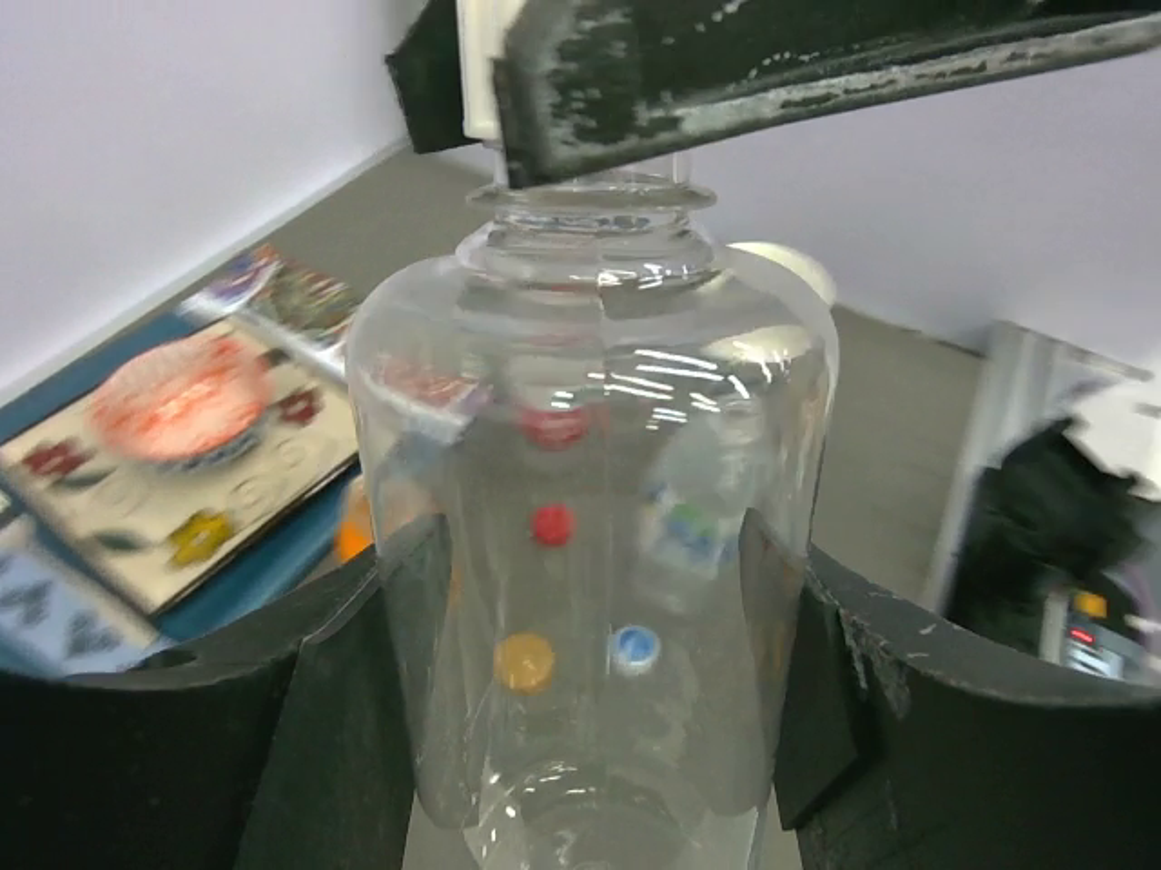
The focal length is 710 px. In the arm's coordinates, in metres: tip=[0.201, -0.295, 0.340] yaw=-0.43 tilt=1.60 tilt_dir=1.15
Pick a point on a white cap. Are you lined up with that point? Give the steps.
White cap: at (478, 31)
Spot straight below the gripper: (594, 527)
Offset right in the image ≈ -0.017 m
Offset up in the image ≈ -0.007 m (measured in the arm's xy plane; from this camera angle, the point appears above the landing spot)
Image right, in the arm's axes = (cos(yaw), sin(yaw)) = (cos(-0.43), sin(-0.43)) = (0.909, -0.417)
Image up, in the arm's axes = (-sin(yaw), cos(yaw)) = (0.417, 0.909)
Move = offset right × image right + offset up × image up = -0.017 × (0.909, -0.417) + (-0.007) × (0.417, 0.909) = (-0.018, 0.001) m
New position = tip + move = (0.201, -0.295) + (-0.018, 0.001) = (0.183, -0.294) m
Length of the move = √((-0.018)² + 0.001²) = 0.018 m
Lined up (within 0.02 m)? 0.018 < 0.02, so yes
